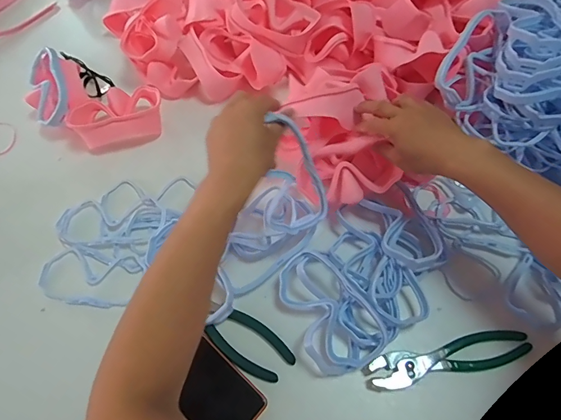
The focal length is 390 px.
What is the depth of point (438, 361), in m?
0.458
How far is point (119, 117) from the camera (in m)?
0.596
